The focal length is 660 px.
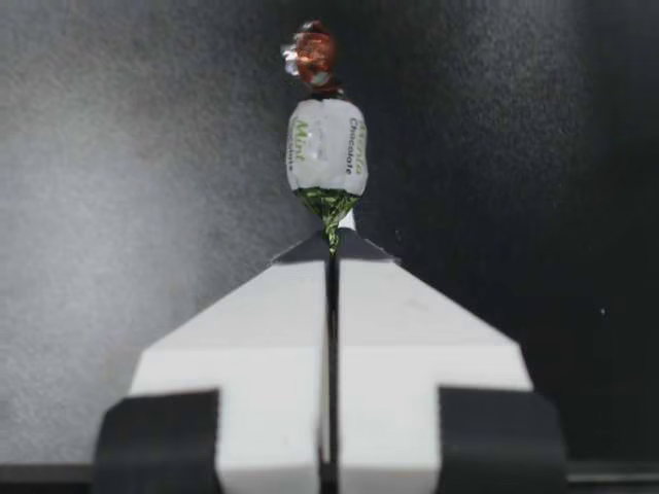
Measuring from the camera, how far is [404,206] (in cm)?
32.5

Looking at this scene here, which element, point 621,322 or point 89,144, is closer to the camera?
point 621,322

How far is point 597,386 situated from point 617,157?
110mm

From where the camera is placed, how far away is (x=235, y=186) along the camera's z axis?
334 mm

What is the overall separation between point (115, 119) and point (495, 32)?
199 mm

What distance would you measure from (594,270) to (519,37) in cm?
12.0

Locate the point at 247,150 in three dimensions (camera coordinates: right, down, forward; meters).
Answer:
(-0.040, -0.054, 0.335)

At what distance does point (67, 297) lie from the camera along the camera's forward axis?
340mm

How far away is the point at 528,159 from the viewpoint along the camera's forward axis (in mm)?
320

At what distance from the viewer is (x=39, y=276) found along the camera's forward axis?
34.3cm

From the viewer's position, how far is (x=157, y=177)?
0.339 metres

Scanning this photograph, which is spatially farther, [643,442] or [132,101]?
[132,101]

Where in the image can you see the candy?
[326,145]

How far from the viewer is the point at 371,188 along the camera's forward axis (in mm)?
327

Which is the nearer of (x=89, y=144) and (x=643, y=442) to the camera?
(x=643, y=442)

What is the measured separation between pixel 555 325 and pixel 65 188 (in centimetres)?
25.8

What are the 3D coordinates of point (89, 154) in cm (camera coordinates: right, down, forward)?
(-12.5, -5.4, 34.4)

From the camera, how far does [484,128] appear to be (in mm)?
323
